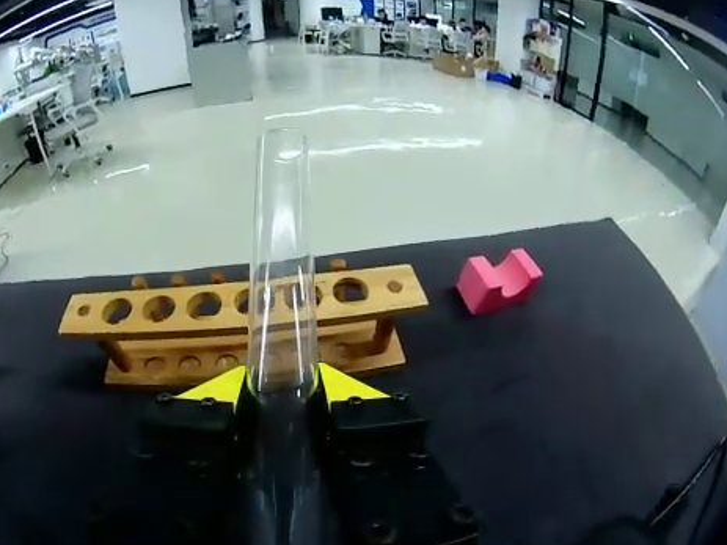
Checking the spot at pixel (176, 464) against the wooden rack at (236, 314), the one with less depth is the spot at pixel (176, 464).
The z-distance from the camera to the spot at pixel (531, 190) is 2325mm.
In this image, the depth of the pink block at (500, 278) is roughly 294mm.
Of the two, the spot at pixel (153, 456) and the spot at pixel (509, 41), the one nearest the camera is the spot at pixel (153, 456).
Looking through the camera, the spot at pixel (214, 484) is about 61mm away.
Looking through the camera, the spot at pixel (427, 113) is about 3254mm away.
